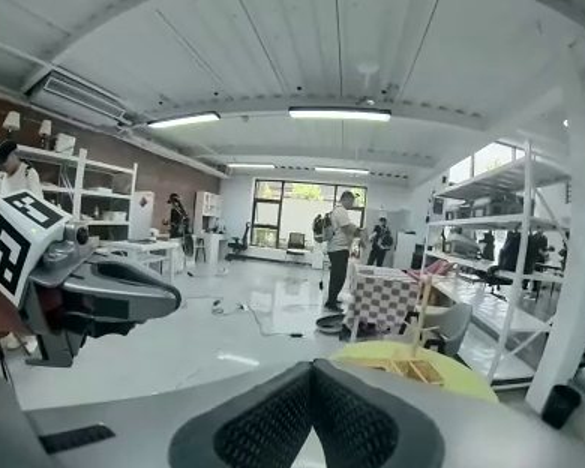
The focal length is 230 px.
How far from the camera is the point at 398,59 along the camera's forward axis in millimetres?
1766

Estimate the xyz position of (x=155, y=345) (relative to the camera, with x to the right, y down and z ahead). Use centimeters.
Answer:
(-127.2, 99.4, 179.3)

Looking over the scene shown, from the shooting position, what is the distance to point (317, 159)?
189.65 inches

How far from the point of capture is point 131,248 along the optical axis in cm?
251.3

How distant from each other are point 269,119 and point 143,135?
252.5cm

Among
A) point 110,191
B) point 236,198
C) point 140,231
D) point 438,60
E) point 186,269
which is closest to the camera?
point 438,60

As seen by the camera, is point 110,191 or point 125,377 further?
point 110,191

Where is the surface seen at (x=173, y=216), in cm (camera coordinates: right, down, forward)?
(-224.6, -33.8, 408.1)

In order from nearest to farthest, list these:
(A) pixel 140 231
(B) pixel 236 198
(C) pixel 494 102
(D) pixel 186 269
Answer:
(C) pixel 494 102
(A) pixel 140 231
(D) pixel 186 269
(B) pixel 236 198

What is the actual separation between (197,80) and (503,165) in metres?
3.406

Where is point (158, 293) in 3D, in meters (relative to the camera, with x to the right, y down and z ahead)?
(-0.126, 0.053, 0.194)

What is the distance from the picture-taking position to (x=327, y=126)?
3615mm

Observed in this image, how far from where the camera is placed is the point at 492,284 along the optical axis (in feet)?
8.769

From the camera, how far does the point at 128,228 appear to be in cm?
343.5

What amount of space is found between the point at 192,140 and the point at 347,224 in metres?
3.907

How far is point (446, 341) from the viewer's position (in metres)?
1.026

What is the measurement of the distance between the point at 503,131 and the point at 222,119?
4177mm

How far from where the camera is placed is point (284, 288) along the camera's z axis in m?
4.108

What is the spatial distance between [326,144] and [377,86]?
212.3 centimetres

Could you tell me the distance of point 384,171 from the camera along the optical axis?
480.5cm

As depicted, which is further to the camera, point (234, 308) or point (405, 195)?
point (405, 195)

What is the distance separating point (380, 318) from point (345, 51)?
2.636 meters

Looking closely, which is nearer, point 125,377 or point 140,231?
point 125,377
